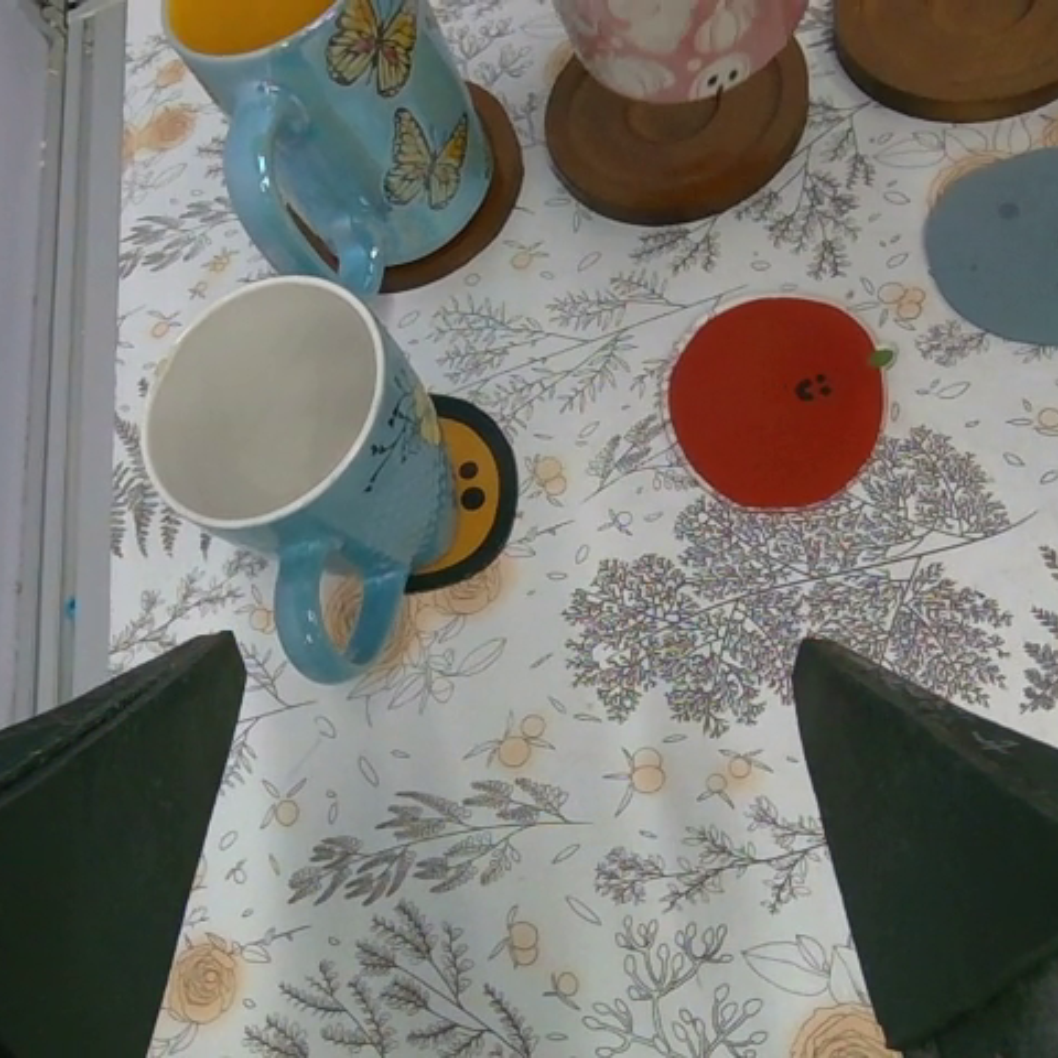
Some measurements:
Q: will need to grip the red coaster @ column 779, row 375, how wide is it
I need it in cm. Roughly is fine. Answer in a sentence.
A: That'd be about 8 cm.
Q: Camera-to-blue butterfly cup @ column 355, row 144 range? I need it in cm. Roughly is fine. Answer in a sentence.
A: It's roughly 33 cm from the lens.
